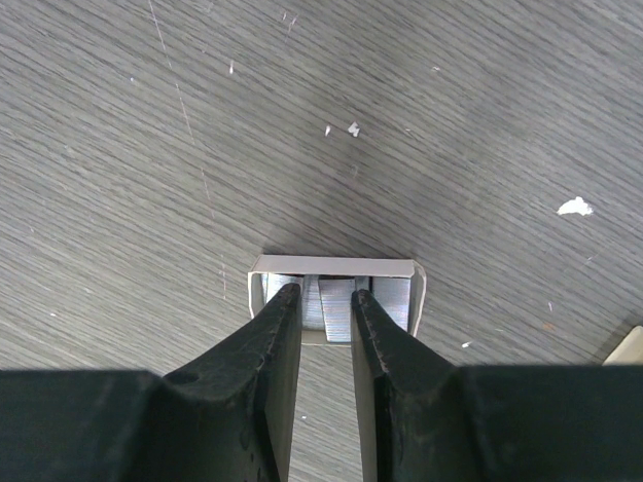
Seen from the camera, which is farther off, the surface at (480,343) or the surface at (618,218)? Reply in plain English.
I think the surface at (480,343).
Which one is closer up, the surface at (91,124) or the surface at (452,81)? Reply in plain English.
Closer: the surface at (452,81)
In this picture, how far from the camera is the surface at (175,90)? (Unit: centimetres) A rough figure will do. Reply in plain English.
I'd say 14 cm.
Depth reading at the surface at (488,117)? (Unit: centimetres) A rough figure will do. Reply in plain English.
Estimated at 13 cm.
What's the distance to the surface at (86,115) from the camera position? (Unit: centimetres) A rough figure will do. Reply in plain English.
That's 15 cm.
